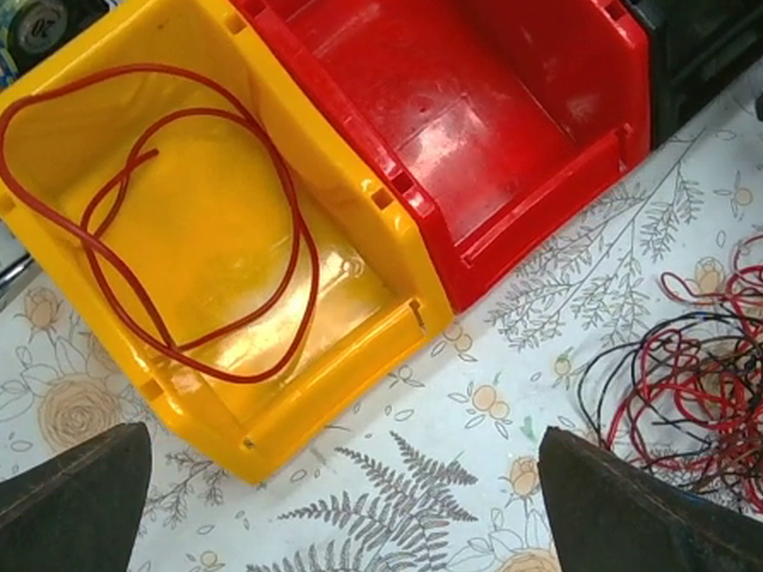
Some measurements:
> Measured from the gripper's fingertips, which is closer: the yellow bin located at [202, 228] or the red plastic bin located at [479, 72]?
The yellow bin.
> The black plastic bin located at [715, 5] doesn't move. Which way, right or left, does the yellow bin located at [202, 228] need to travel in the image to reach it?
Right.
> Where is the yellow bin located at [202, 228] vertically in the frame compared to the black plastic bin located at [715, 5], up or down?
Down.
